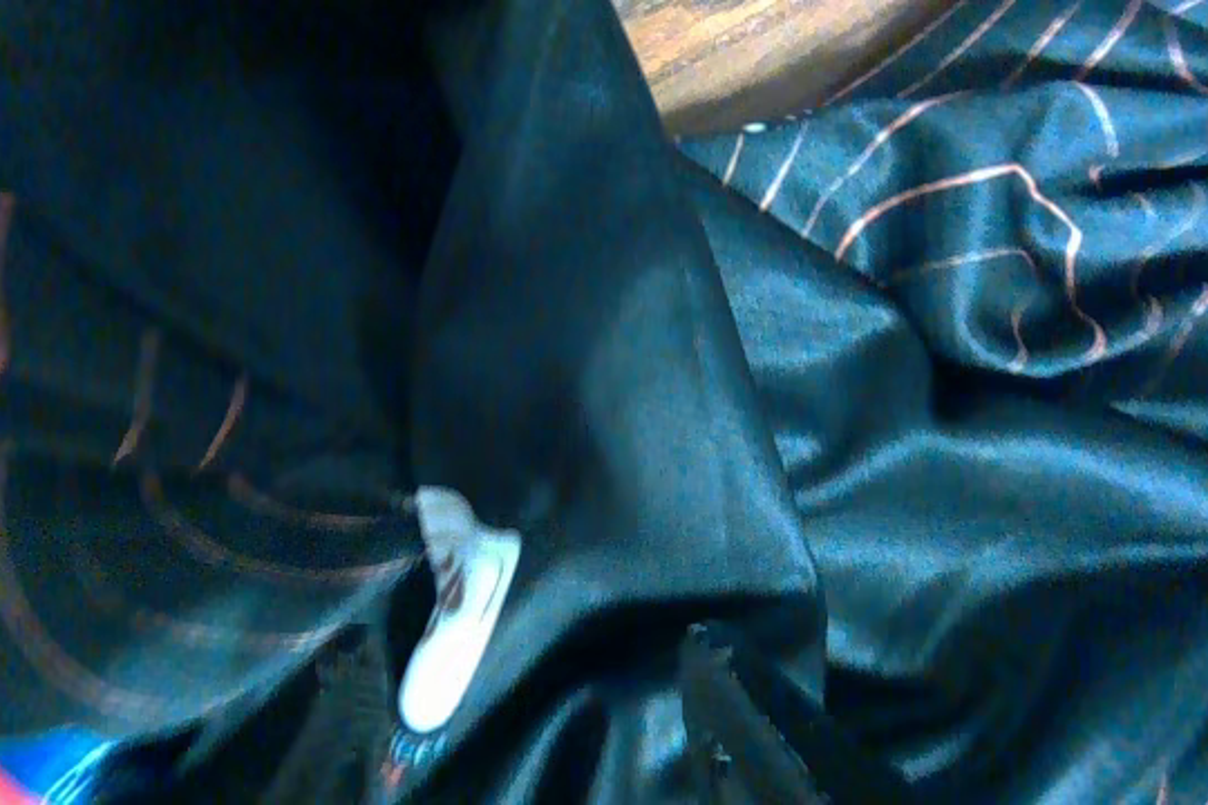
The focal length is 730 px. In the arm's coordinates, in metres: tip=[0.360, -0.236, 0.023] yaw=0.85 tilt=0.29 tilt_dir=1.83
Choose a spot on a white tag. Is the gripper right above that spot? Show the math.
White tag: at (448, 638)
Going straight down, the gripper lands at: (515, 613)
Error right in the image: about -0.009 m
Error up in the image: about -0.002 m
Image right, in the arm's axes = (cos(yaw), sin(yaw)) = (cos(0.85), sin(0.85)) = (0.660, 0.751)
Image up, in the arm's axes = (-sin(yaw), cos(yaw)) = (-0.751, 0.660)
Move = error right * image right + error up * image up = -0.009 * (0.660, 0.751) + (-0.002) * (-0.751, 0.660) = (-0.004, -0.008) m
Target = tip + move = (0.360, -0.236) + (-0.004, -0.008) = (0.356, -0.244) m
Length of the move = sqrt((-0.004)^2 + (-0.008)^2) = 0.009 m
Lined up (within 0.02 m)? 0.009 < 0.02, so yes
